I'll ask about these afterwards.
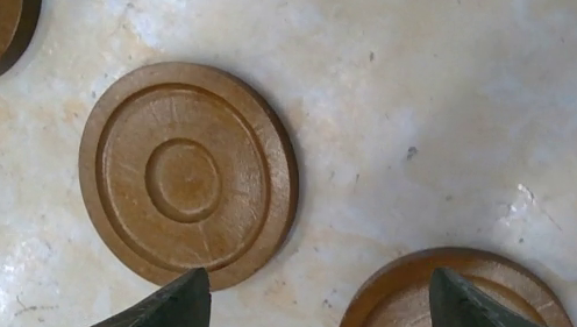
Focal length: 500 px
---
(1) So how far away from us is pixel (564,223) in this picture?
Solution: 20.1 cm or so.
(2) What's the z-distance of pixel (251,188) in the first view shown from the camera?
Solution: It's about 23.3 cm away.
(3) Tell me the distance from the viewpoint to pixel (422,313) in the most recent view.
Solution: Its depth is about 21.7 cm.
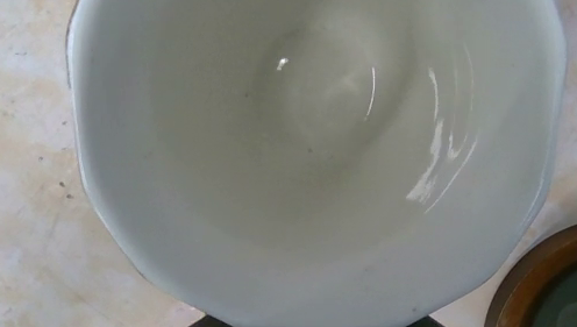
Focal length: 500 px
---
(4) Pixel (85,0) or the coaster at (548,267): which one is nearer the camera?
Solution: pixel (85,0)
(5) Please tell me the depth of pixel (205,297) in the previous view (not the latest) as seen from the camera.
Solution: It's roughly 14.2 cm from the lens.
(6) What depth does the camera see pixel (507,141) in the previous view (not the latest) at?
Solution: The camera is 20.4 cm from pixel (507,141) in the previous view (not the latest).
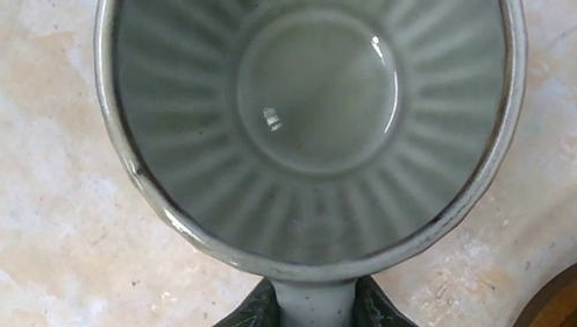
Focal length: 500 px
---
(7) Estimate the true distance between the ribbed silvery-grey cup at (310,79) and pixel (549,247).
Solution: The distance is about 11.0 cm.
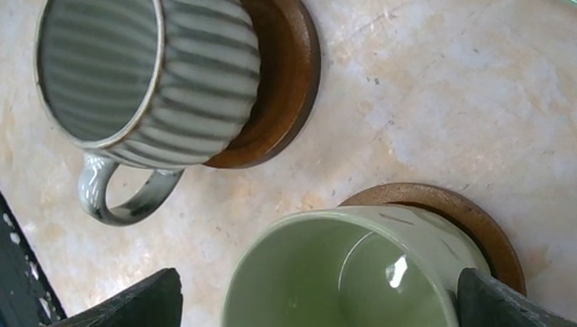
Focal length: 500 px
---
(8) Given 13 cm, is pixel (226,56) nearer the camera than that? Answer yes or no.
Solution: No
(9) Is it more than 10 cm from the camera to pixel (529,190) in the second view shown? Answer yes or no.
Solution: No
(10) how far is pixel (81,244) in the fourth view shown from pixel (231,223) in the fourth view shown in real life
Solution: Estimated: 13.2 cm.
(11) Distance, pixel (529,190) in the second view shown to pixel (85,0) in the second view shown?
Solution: 7.7 cm or so.
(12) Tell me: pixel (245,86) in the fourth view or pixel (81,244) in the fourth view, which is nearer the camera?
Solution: Pixel (245,86) in the fourth view is in front.
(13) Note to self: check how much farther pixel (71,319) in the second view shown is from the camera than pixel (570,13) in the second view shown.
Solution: Roughly 3.1 cm farther from the camera.
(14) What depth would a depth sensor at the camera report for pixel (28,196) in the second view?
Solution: Around 21.5 cm.
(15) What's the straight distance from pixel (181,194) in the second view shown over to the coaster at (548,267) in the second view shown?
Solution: I'd say 17.5 cm.
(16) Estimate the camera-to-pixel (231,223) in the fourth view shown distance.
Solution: The camera is 29.7 cm from pixel (231,223) in the fourth view shown.
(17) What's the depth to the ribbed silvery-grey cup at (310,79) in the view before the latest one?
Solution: It's roughly 14.3 cm from the lens.
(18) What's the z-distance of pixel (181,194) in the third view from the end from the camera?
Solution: It's 9.2 cm away.
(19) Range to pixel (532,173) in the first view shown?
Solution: The depth is 20.2 cm.
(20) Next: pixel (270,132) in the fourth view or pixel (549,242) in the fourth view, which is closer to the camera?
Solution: Pretty sure it's pixel (549,242) in the fourth view.
